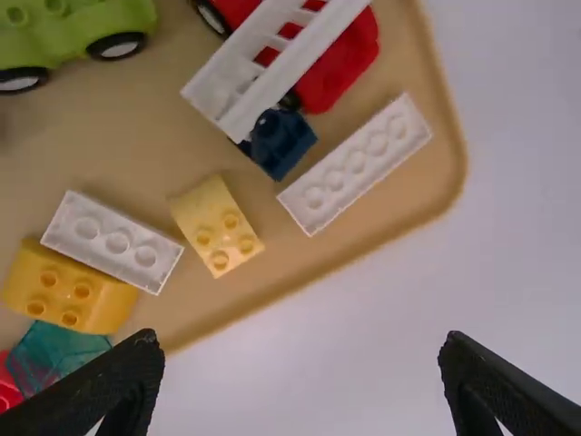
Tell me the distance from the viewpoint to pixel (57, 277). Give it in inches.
6.9 in.
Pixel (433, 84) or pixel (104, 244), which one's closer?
Pixel (104, 244).
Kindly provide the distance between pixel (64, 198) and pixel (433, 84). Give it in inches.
8.5 in.
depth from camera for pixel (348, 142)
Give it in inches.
8.1 in.
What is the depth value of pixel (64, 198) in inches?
7.0 in.
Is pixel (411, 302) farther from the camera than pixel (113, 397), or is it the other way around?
Pixel (411, 302).
